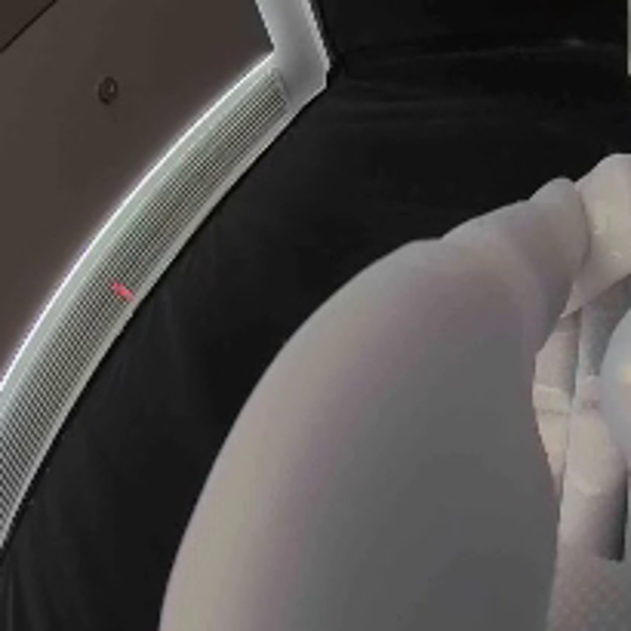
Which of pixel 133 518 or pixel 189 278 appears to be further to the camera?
pixel 189 278

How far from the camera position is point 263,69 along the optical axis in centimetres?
149.0

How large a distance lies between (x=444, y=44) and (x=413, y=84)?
6.73 inches

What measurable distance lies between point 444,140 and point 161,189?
0.94 metres

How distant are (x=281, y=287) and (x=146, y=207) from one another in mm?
645

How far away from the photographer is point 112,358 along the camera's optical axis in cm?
137.2

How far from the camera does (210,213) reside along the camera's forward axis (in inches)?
60.10

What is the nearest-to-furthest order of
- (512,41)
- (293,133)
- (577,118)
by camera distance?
(577,118) → (512,41) → (293,133)

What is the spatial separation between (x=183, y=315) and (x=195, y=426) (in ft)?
1.21

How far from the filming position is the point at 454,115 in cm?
107.4

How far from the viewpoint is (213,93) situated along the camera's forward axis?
142.5cm

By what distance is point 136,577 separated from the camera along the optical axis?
822mm

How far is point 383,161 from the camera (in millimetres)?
1116

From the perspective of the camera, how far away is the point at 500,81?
1.06 metres

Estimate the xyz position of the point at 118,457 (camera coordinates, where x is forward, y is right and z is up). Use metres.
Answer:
(1.070, -0.533, -0.279)

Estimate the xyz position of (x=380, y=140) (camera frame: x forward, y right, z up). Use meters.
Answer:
(1.191, 0.171, 0.411)

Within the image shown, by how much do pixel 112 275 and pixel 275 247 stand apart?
1.992ft

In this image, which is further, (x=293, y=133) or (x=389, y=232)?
(x=293, y=133)

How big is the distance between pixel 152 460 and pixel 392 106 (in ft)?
3.45

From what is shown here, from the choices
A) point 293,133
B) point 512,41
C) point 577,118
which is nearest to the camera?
point 577,118

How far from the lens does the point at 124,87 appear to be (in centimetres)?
123.8

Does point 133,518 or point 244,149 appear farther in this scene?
point 244,149

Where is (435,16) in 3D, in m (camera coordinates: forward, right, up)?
(1.232, 0.340, 0.800)
